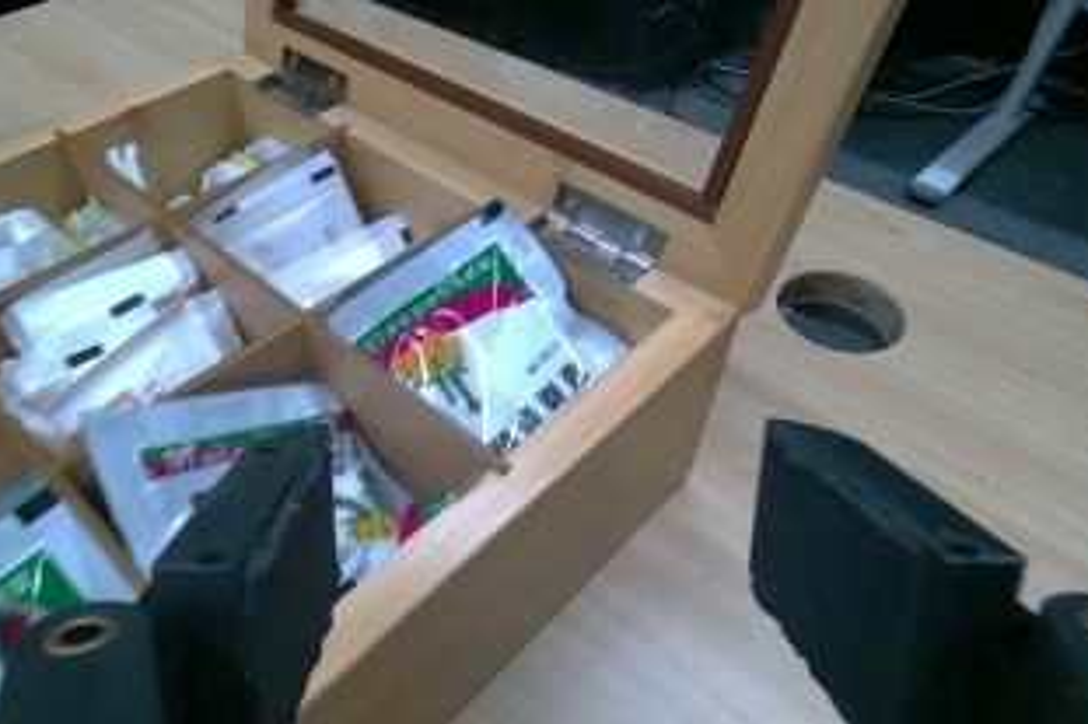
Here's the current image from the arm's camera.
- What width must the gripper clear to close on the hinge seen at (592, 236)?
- 19mm
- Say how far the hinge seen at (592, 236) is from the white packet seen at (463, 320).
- 44mm
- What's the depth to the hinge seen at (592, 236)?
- 218mm
